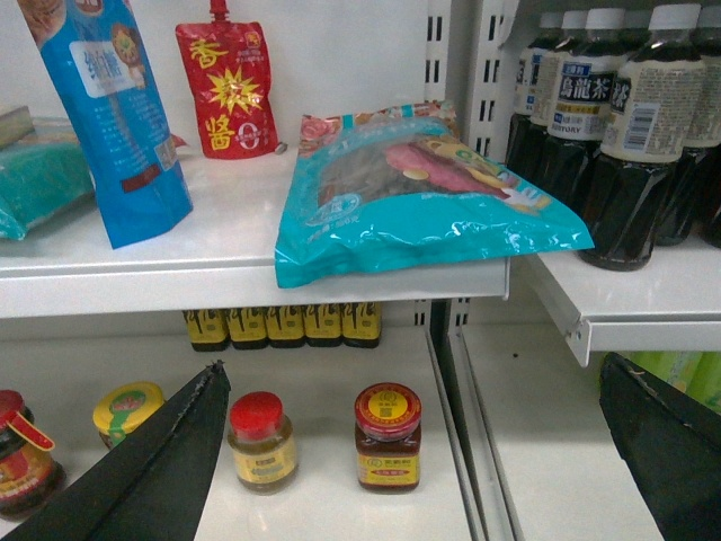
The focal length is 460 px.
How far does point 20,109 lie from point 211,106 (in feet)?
0.604

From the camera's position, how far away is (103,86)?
0.306 metres

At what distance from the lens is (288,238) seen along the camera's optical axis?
311 millimetres

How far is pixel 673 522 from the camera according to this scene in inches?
3.22

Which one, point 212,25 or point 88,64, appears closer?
point 88,64

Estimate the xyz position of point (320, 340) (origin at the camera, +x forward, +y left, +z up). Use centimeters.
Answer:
(71.8, 7.8, -9.4)

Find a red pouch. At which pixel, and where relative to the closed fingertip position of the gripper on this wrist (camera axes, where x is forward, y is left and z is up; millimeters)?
(229, 85), offset (430, 174, 255)

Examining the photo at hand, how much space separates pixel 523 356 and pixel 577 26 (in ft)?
1.519

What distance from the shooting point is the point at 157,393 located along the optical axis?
0.470 metres

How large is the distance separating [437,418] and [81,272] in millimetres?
452

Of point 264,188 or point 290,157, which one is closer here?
point 264,188

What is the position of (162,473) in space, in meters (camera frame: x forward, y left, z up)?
(0.072, 0.033, -0.031)

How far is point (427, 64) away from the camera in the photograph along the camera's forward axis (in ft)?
1.923

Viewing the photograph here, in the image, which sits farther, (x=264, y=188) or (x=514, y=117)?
(x=514, y=117)

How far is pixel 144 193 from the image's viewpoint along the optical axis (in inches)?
13.59

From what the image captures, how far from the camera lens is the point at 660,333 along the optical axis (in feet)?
1.161

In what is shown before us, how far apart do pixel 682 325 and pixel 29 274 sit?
0.488m

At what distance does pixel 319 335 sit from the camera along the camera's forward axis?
2.334 feet
